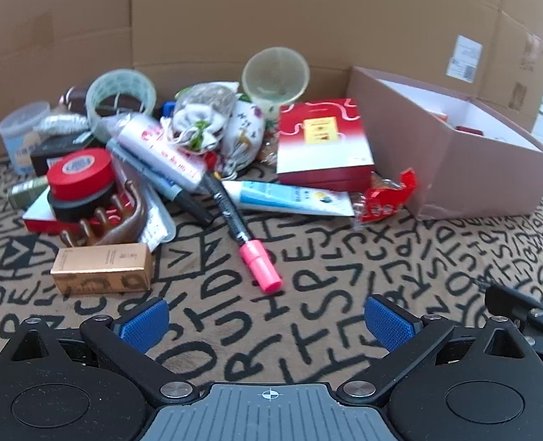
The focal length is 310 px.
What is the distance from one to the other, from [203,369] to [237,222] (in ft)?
0.42

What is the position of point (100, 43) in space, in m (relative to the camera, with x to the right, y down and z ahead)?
(-0.254, -0.266, 0.360)

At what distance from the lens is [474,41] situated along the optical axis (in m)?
0.45

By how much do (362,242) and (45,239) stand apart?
328mm

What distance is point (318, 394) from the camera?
6.0 cm

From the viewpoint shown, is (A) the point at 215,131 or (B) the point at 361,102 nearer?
(A) the point at 215,131

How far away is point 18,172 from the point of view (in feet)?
1.18

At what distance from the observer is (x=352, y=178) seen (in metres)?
0.33

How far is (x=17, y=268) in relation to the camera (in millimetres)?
226

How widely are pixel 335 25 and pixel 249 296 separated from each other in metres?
0.42

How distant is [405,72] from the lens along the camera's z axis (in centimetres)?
48.4

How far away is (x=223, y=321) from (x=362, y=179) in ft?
0.69

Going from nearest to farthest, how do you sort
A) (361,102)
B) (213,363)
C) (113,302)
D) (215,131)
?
(213,363) → (113,302) → (215,131) → (361,102)

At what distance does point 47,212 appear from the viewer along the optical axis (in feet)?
0.88

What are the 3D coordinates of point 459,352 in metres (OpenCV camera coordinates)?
(0.059, 0.041, 0.079)

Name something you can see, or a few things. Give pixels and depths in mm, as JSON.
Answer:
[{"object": "printed cloth pouch", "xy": [243, 138], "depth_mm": 361}, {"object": "lettered mat", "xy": [297, 342], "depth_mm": 209}, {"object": "crumpled red wrapper", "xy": [384, 200], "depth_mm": 308}, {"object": "black roll", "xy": [83, 206], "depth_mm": 254}, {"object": "brown comb", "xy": [105, 225], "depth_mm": 251}, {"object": "small gold carton", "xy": [102, 267], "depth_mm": 210}]

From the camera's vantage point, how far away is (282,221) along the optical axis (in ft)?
1.04
